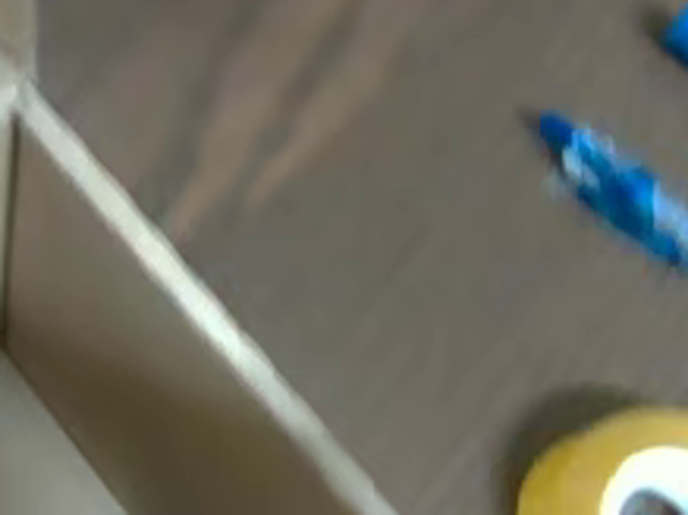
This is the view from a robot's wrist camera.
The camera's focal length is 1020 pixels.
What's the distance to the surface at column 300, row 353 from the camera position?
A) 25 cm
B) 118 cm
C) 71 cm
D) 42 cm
A

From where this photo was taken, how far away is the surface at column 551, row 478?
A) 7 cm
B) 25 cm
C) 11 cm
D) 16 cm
B

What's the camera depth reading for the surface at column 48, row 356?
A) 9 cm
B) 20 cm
B

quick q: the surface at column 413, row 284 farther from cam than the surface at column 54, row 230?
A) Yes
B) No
A

